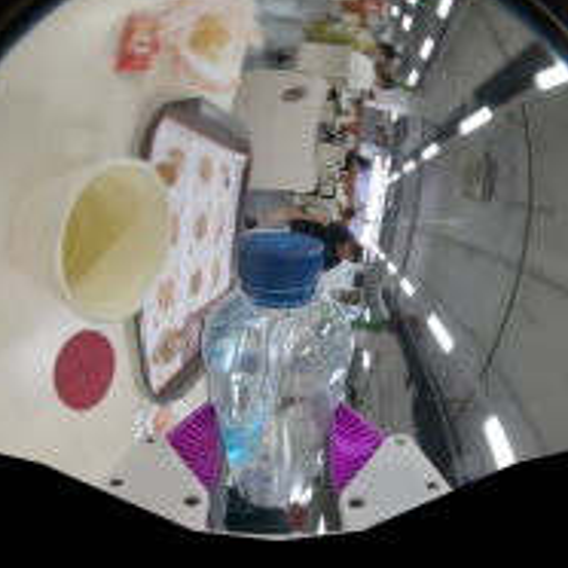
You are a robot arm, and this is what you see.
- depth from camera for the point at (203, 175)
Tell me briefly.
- Depth: 0.351 meters.
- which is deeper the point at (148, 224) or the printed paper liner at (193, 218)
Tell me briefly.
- the printed paper liner at (193, 218)
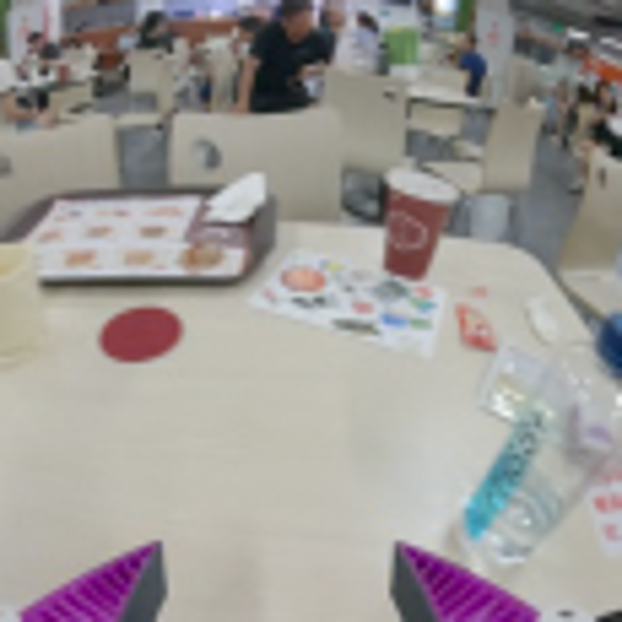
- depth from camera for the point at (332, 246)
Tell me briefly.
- Depth: 0.667 meters.
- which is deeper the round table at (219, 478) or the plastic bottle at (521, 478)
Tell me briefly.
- the round table
